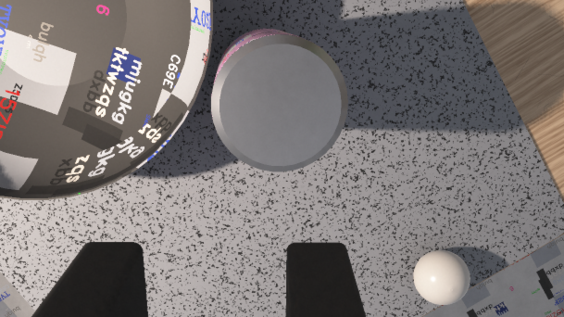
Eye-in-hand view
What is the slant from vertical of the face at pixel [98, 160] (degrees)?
About 35 degrees.
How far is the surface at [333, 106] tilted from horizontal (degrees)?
About 0 degrees.
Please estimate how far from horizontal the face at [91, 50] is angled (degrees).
About 0 degrees.
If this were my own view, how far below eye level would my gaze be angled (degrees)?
About 75 degrees.
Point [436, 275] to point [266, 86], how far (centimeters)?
About 20.9 cm.
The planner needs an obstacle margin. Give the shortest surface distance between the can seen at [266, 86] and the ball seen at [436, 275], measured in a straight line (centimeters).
About 13.8 cm.
